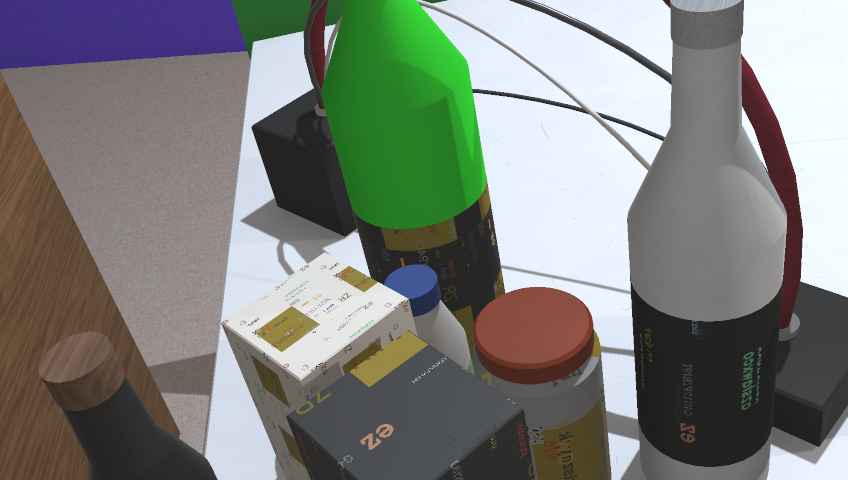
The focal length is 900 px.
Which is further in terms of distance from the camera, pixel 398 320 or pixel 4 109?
pixel 4 109

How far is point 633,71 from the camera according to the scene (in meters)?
0.973

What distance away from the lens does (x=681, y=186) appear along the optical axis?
41.8 cm

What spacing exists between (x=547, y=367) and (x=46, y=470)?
88.8cm

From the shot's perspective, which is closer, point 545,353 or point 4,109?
point 545,353

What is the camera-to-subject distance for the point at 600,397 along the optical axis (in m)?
0.496

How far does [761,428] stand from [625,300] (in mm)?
199

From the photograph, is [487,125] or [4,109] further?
[4,109]

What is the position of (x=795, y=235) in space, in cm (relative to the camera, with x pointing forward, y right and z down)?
(52.8, 21.7, -0.3)

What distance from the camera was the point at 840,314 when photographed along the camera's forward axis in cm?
58.8

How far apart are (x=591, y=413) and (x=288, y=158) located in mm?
418

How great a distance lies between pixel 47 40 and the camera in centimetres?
321.6

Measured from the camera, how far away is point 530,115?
3.073 ft

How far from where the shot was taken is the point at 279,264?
2.637ft

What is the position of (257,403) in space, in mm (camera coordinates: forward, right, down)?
(473, -87, 85)

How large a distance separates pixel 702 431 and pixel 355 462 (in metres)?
0.227

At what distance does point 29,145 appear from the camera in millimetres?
1281

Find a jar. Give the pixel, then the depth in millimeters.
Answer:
(548,378), 465 millimeters
